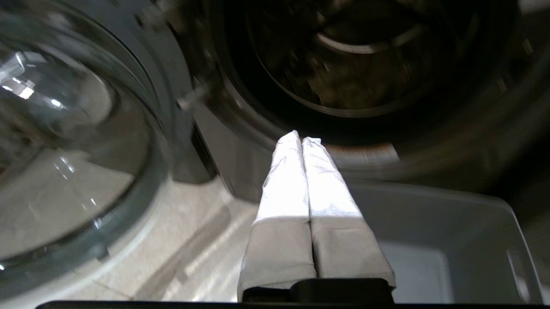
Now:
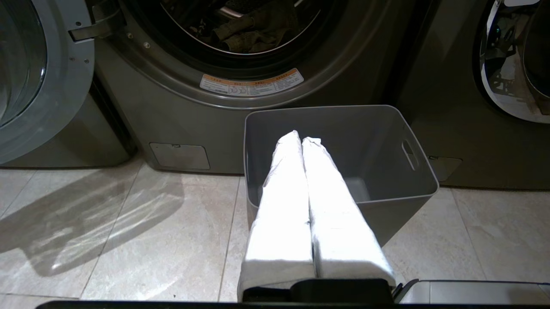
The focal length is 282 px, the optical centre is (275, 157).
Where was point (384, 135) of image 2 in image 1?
[486, 228]
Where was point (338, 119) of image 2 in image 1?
[431, 201]
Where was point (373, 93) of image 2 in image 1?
[483, 185]
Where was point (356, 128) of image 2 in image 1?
[451, 213]
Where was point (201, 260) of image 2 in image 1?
hidden
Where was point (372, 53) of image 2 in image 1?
[494, 152]
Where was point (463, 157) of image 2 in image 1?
out of view
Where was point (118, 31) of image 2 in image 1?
[215, 92]
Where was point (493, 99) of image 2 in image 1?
out of view
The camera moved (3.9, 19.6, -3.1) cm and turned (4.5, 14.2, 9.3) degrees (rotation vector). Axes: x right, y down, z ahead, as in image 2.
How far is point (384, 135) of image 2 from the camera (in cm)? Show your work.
Match in image 1: (486, 228)
Lens distortion: small
With the camera's turn undone = (486, 228) rotated by (-4.5, -14.2, -9.3) degrees = (404, 215)
Parallax in y = 215 - 135 = 80 px
Pixels from centre = 215 - 157 = 58 px
Depth = (focal length * move down - pixels from centre * move ahead) / parallax = (282 * 19.6 - 58 * (-3.1)) / 80 = (5527.2 - (-179.8)) / 80 = 5707 / 80 = 71.3 cm
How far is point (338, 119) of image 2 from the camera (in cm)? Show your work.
Match in image 1: (431, 201)
Lens distortion: small
With the camera's turn undone = (431, 201) rotated by (-4.5, -14.2, -9.3) degrees = (357, 200)
Parallax in y = 200 - 119 = 81 px
Pixels from centre = 200 - 157 = 43 px
Depth = (focal length * move down - pixels from centre * move ahead) / parallax = (282 * 19.6 - 43 * (-3.1)) / 81 = (5527.2 - (-133.3)) / 81 = 5660.5 / 81 = 69.9 cm
